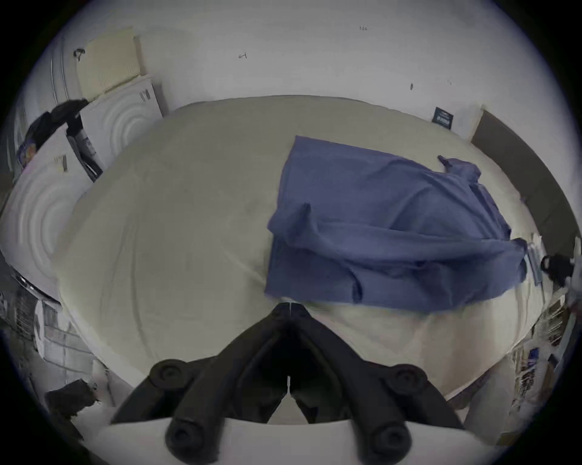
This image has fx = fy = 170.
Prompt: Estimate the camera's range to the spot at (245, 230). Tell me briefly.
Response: The camera sees the spot at (245, 230) at a depth of 22.7 cm.

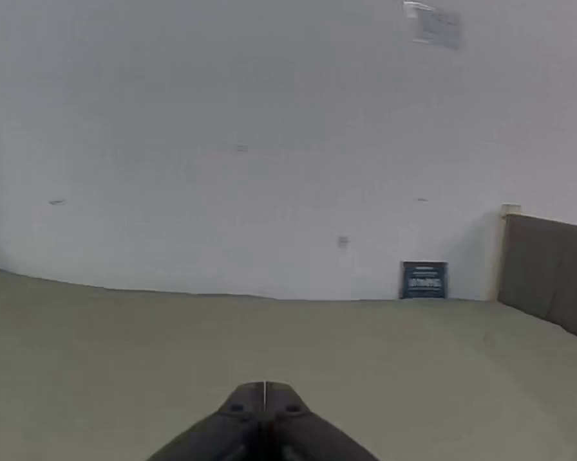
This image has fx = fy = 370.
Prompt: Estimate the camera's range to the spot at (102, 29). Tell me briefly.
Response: The camera sees the spot at (102, 29) at a depth of 102.7 cm.

